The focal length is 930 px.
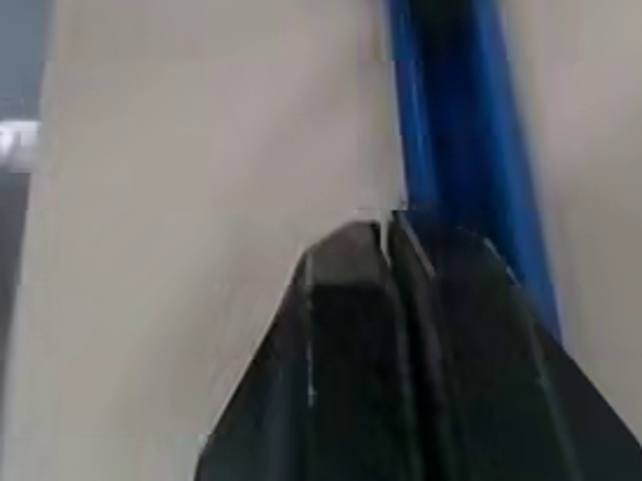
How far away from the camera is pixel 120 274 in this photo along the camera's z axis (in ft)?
0.372

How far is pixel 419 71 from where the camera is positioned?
0.110 m

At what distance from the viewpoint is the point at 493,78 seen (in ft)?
0.356

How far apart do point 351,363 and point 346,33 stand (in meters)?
0.070

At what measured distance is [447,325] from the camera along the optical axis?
69mm

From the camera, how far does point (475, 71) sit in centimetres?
10.9

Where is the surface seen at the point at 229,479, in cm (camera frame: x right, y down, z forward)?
(-0.6, 1.6, 6.3)

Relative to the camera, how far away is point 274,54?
12.7 centimetres

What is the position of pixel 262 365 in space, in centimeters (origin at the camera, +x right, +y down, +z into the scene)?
(-0.4, 0.9, 6.9)

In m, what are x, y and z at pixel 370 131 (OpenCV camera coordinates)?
(0.006, -0.014, 0.118)

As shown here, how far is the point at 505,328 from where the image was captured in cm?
7.0

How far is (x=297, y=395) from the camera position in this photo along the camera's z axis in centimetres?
6.3

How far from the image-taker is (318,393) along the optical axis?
0.063 metres

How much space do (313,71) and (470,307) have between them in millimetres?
62
